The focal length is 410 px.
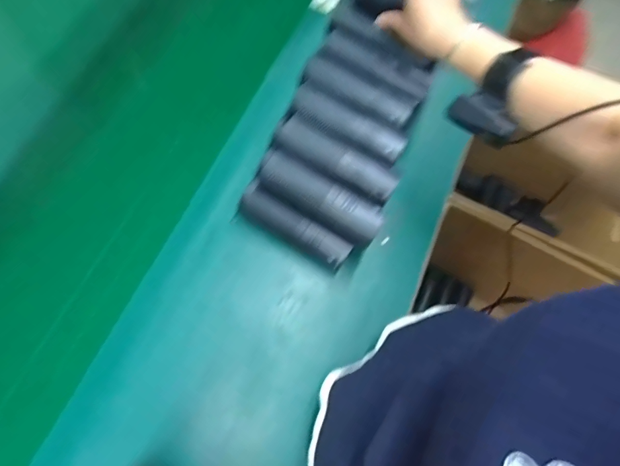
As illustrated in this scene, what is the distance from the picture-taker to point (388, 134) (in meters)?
0.55

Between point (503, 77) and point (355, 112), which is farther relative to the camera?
point (355, 112)

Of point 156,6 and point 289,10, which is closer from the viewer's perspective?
point 289,10

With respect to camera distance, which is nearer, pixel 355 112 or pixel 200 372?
pixel 355 112

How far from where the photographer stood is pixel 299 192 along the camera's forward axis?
51.8cm

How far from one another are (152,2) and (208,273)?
581mm

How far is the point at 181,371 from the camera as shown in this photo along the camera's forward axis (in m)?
0.64

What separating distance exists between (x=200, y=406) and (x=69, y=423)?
0.564ft

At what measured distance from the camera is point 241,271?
2.236 feet

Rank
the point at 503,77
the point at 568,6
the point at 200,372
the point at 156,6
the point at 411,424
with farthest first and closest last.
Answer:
the point at 568,6, the point at 156,6, the point at 200,372, the point at 503,77, the point at 411,424

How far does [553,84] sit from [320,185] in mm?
268

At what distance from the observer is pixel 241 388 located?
640 millimetres

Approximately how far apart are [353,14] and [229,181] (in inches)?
12.39

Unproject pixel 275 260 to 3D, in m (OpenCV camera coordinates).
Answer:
(-0.058, 0.045, 0.676)

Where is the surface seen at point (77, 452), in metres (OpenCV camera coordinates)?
(-0.308, 0.289, 0.539)

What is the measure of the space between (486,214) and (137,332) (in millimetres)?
811

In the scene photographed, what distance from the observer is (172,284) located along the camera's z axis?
2.205 ft

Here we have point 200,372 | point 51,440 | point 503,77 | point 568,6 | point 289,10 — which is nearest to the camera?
point 503,77

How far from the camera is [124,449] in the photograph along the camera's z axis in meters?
0.56

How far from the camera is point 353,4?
595 mm

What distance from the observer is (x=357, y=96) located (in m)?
0.57

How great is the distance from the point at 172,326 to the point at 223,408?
0.503 feet

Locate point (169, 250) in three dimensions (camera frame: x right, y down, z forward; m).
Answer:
(-0.232, 0.029, 0.674)
